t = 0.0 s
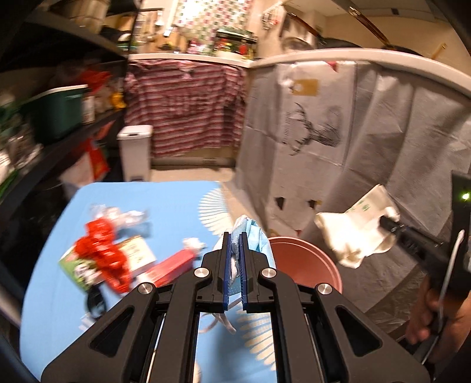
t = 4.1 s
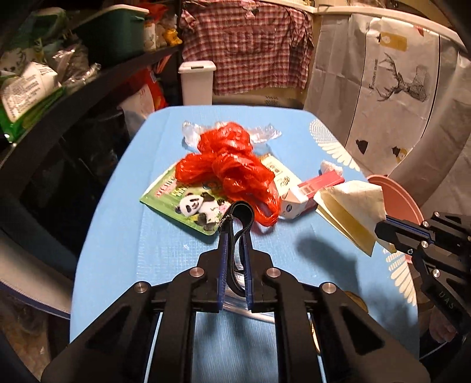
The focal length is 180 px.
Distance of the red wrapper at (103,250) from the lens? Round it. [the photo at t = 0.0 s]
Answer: Close to 22 cm.
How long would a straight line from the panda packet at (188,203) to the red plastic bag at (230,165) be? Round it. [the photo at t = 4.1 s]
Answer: I get 7 cm.
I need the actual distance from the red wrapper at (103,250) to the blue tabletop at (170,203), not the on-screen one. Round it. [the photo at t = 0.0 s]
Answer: 25 cm or so.
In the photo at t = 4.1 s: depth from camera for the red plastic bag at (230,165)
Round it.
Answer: Roughly 19 cm from the viewpoint.
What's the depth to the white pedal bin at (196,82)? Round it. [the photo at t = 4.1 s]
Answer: I'd say 81 cm.
